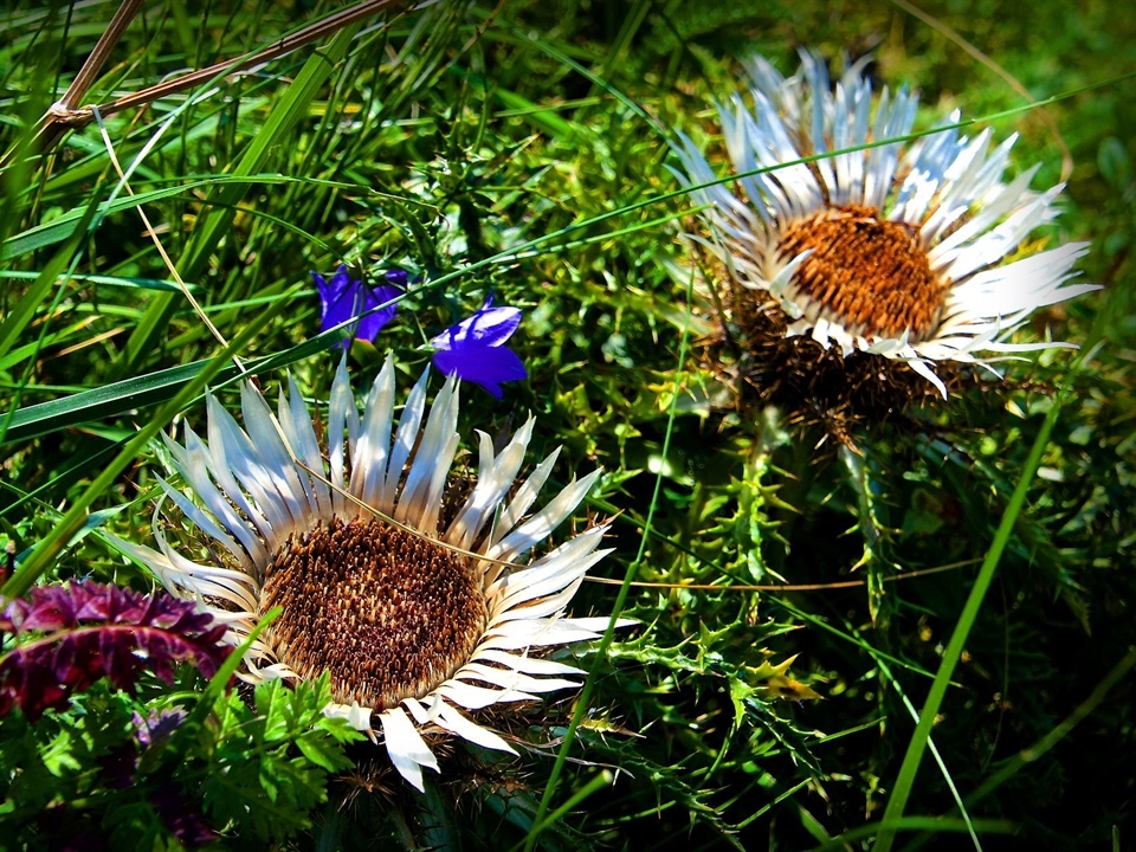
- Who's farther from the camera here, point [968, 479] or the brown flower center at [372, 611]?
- Point [968, 479]
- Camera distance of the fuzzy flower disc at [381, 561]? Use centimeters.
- Approx. 24.9 centimeters
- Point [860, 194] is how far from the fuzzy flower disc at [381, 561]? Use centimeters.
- Approx. 13.3 centimeters
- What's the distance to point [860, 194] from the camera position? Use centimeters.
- Approx. 31.4 centimeters
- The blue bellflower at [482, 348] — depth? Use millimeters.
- Approx. 268 millimeters
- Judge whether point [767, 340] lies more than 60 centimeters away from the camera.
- No
